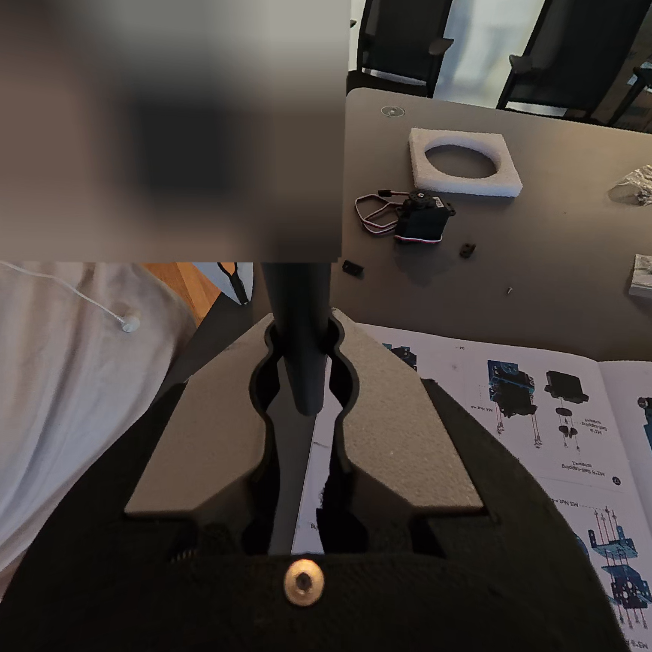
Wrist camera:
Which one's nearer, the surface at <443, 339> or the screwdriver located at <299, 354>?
the screwdriver located at <299, 354>
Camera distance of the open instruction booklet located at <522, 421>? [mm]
248 millimeters
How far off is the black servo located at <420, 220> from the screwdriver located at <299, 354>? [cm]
26.3 centimeters
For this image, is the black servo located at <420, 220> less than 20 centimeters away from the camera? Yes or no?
no
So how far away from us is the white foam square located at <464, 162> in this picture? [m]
0.451 meters
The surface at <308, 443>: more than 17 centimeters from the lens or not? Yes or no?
yes
